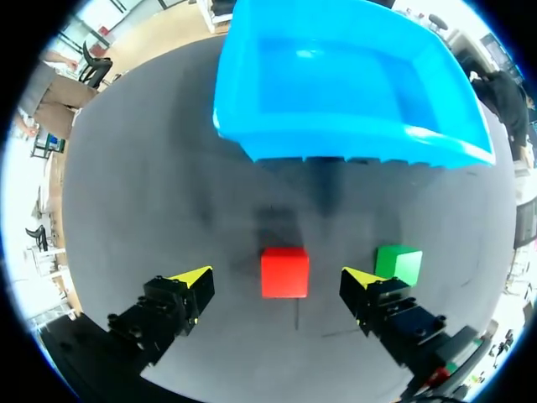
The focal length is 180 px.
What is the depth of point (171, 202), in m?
0.137
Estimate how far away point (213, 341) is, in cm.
13.4
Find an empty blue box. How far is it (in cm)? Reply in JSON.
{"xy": [336, 84], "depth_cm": 12.7}
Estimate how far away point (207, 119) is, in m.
0.137
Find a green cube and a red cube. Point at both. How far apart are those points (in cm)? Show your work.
Green cube: pixel (398, 262), depth ~ 10.0 cm
Red cube: pixel (284, 271), depth ~ 10.4 cm
Offset in the image plane ~ 8.3 cm
Depth offset = 10.4 - 10.0 = 0.4 cm
Distance = sqrt(offset in the image plane**2 + depth offset**2) = sqrt(8.3**2 + 0.4**2) = 8.3 cm
